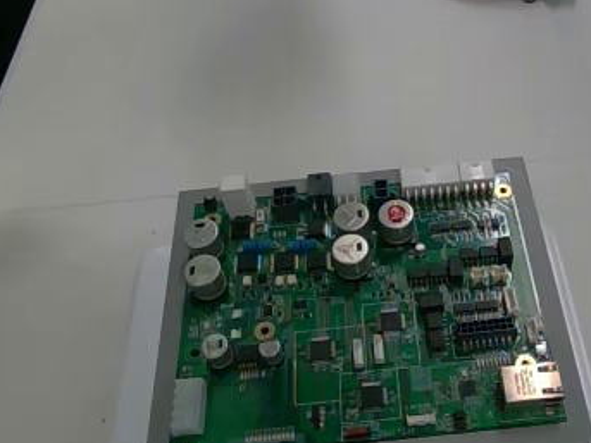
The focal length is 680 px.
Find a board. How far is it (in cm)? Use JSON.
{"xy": [455, 326], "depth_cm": 31.6}
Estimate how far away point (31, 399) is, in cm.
45.4
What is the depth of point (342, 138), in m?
0.590
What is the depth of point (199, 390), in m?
0.300
